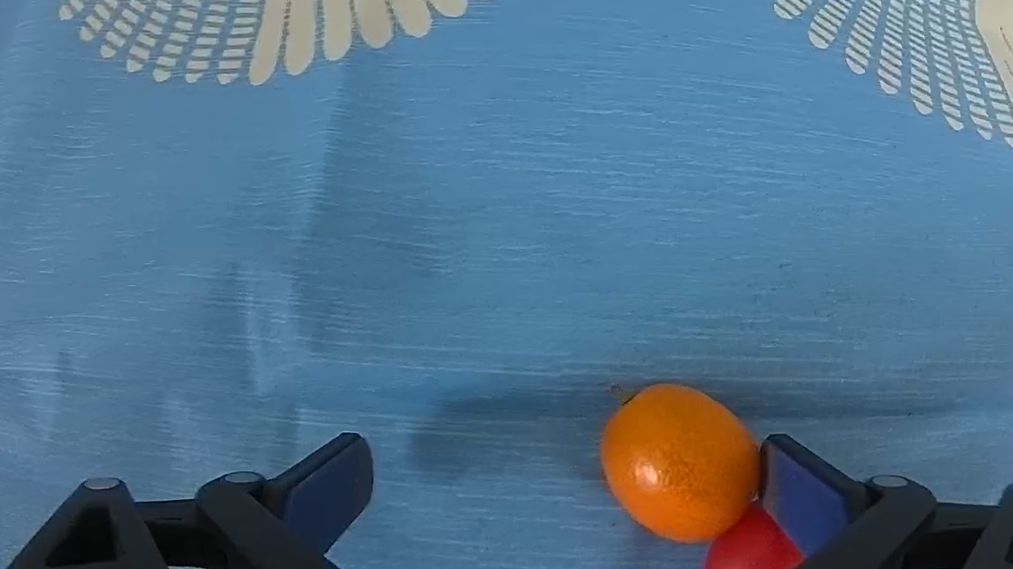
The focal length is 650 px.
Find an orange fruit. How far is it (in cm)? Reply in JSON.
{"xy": [679, 460], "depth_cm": 14.0}
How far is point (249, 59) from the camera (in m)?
0.191
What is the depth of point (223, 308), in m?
0.165
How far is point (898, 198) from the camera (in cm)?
19.3
